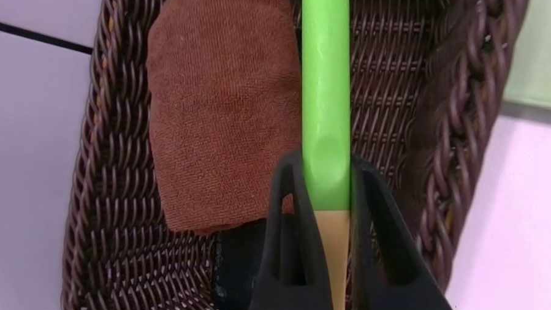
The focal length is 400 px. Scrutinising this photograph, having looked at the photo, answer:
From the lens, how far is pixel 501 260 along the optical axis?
21.7 centimetres

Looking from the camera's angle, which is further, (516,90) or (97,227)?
(97,227)

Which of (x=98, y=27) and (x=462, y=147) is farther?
(x=98, y=27)

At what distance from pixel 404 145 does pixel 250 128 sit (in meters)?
0.103

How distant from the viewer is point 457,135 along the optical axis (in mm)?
142

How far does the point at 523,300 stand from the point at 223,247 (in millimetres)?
182

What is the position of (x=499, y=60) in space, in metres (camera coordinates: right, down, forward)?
(0.078, -0.033, 0.134)

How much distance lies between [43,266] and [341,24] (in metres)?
0.227

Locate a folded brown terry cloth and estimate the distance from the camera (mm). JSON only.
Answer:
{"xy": [218, 95], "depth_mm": 188}

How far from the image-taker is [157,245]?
273 mm

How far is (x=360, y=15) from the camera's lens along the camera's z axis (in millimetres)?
254

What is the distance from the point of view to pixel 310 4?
0.406ft

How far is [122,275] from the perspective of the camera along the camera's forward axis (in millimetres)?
255

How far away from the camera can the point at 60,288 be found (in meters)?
0.253

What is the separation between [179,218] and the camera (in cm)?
20.1

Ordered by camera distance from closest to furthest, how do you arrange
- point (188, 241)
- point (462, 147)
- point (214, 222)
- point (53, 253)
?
1. point (462, 147)
2. point (214, 222)
3. point (53, 253)
4. point (188, 241)

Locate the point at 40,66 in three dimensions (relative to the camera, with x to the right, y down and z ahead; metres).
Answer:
(-0.128, -0.048, 0.225)

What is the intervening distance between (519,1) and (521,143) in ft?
0.356
